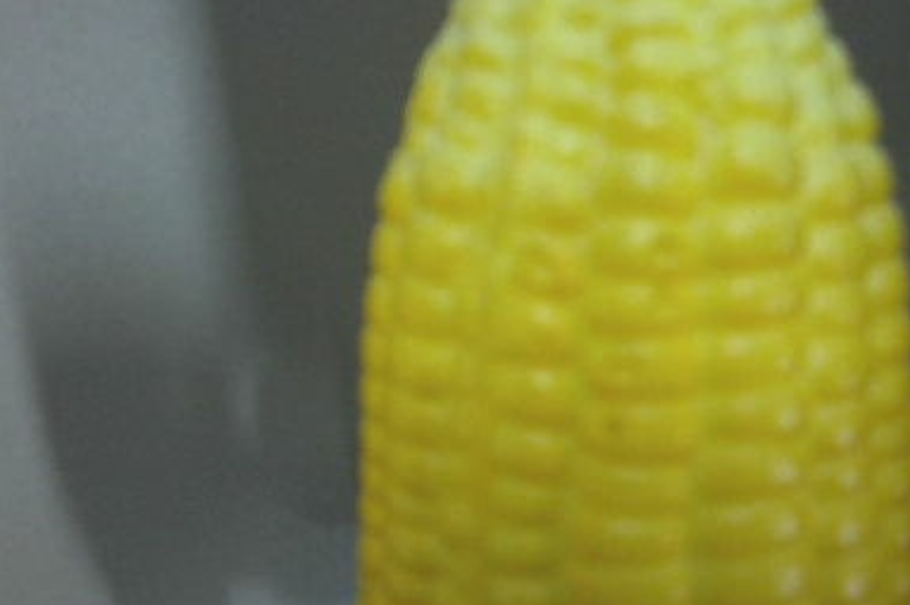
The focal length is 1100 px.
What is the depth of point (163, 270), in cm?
14.0
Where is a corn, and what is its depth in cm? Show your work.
Pixel: (644, 482)
Edges: (388, 177), (893, 183)
Size in pixels = √((893 − 388)² + (183 − 177)²) = 505 px
True size ≈ 4.9 cm
Distance from the camera = focal length × true size / size in pixels = 1100 × 4.9 / 505 = 10.7 cm
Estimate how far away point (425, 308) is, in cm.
10.5
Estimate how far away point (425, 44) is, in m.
0.131
